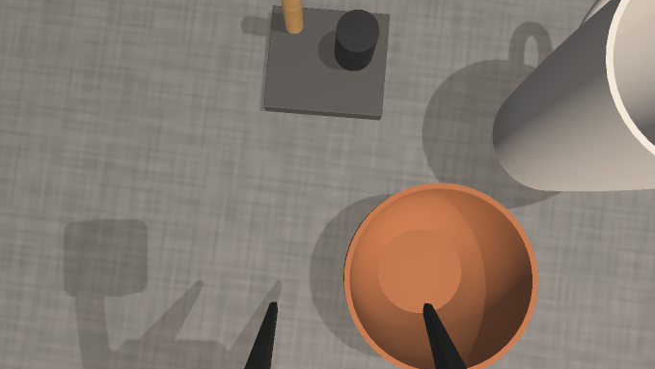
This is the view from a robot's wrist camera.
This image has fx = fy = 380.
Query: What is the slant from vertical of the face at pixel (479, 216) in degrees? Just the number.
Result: 20
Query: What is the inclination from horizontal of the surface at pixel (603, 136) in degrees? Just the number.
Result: 89
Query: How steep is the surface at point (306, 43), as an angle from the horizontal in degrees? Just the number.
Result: 0
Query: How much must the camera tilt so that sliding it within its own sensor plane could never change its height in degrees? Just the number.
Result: 7
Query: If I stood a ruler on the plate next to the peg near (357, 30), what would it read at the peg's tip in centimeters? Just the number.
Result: 2.8
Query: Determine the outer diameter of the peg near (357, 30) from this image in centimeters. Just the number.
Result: 2.7
